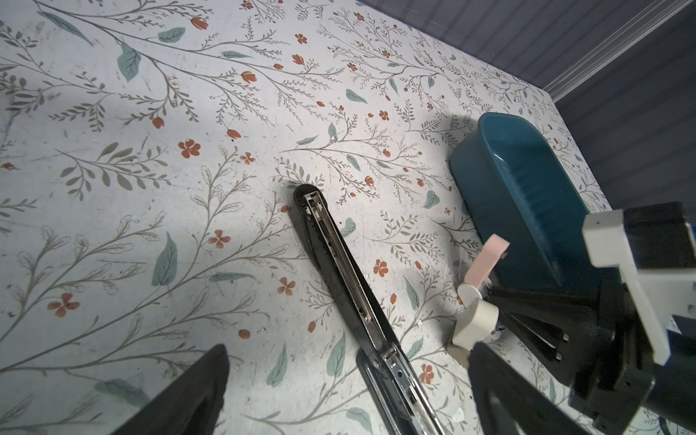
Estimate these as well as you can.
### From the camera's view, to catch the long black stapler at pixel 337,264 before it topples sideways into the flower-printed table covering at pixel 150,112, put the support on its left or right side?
Left.

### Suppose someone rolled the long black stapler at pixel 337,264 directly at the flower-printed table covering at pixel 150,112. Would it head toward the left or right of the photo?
Left.

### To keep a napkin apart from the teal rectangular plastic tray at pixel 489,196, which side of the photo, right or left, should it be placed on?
Left.

